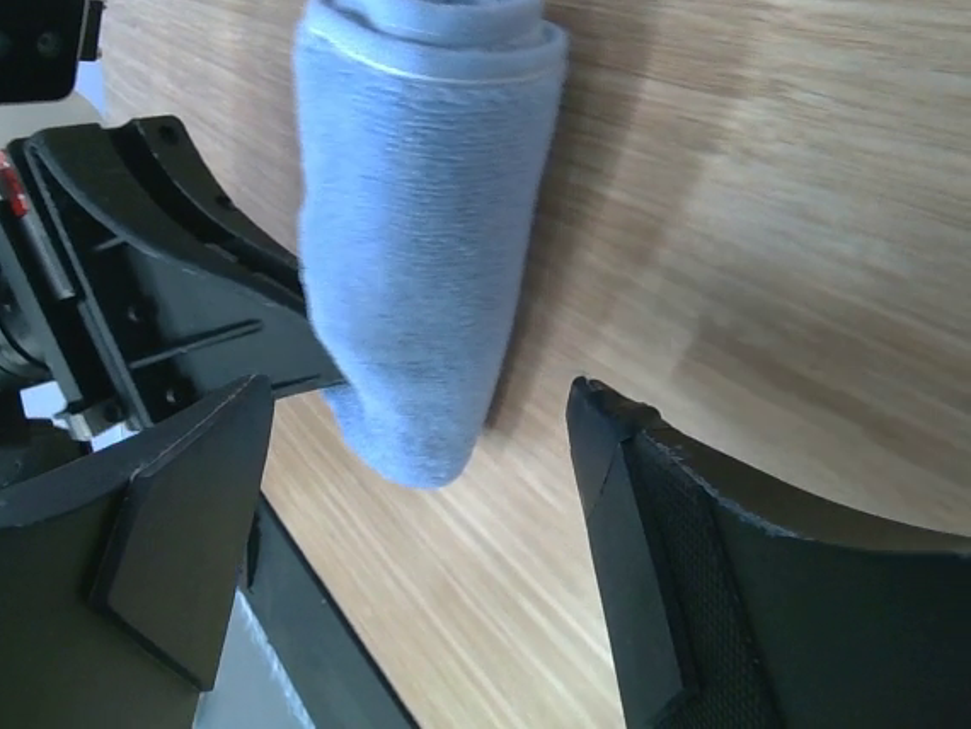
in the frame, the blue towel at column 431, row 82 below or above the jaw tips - above
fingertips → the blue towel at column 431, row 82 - 6.7 centimeters
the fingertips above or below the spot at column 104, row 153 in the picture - below
